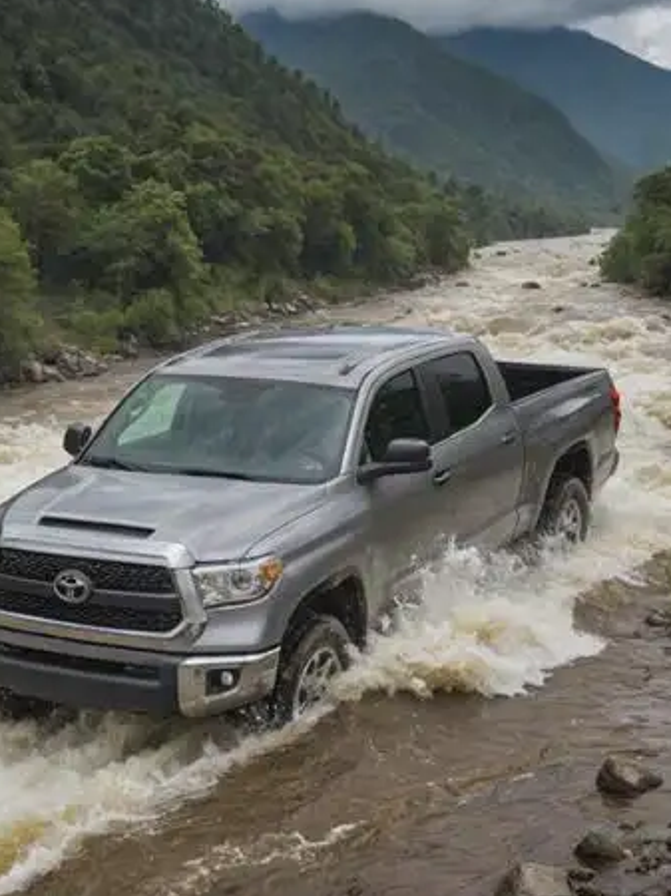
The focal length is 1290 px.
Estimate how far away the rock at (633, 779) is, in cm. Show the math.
Edges: (596, 771), (660, 785)
Real span ~ 30.6 cm
Span in pixels = sqrt((660 - 596)**2 + (785 - 771)**2) = 66 px
Depth = focal length * real span / span in pixels = 1290 * 30.6 / 66 = 598.1 cm
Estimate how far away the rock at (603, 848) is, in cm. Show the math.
Edges: (574, 849), (625, 849)
Real span ~ 20.7 cm
Span in pixels = 625 - 574 = 51 px
Depth = focal length * real span / span in pixels = 1290 * 20.7 / 51 = 523.6 cm
